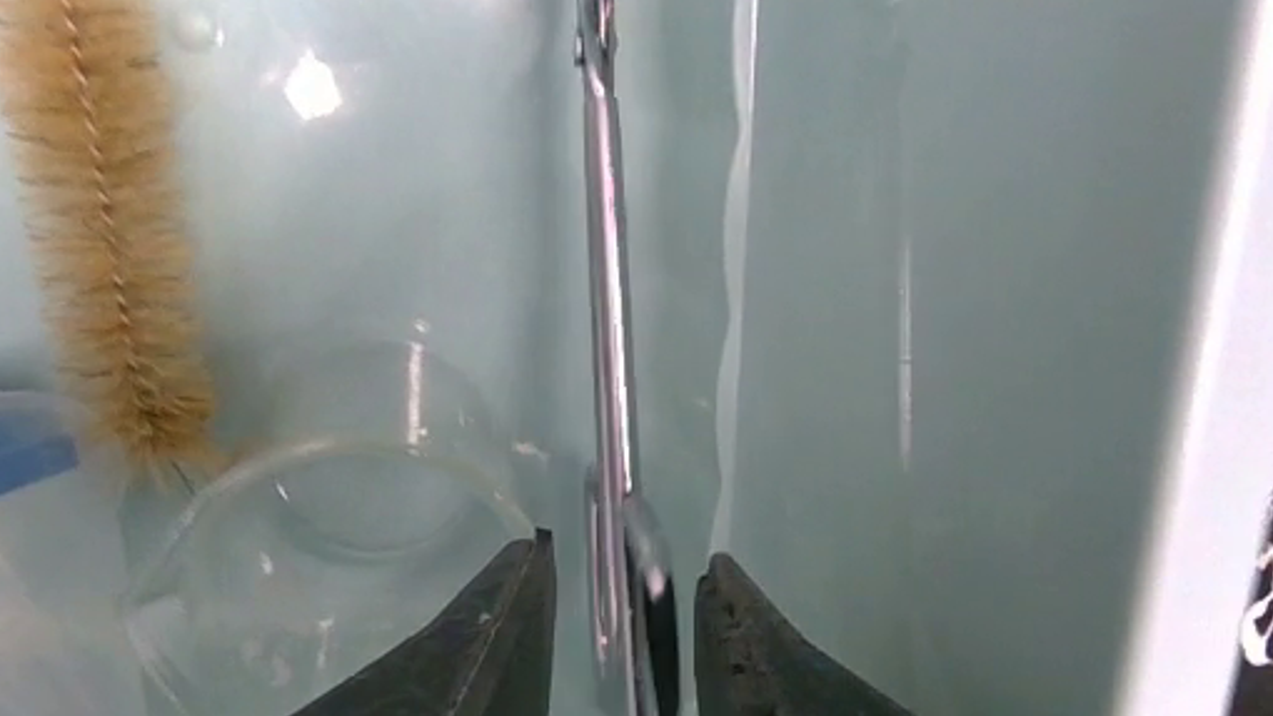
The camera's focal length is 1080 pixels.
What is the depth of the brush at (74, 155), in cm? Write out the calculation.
True size ≈ 2.6 cm
Edge pixels: (18, 168), (172, 135)
Apparent size = √((172 - 18)² + (168 - 135)²) = 157 px
Distance from the camera = focal length × true size / apparent size = 1080 × 2.6 / 157 = 17.9 cm
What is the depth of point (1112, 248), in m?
0.087
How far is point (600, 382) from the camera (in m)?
0.212
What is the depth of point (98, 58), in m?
0.181
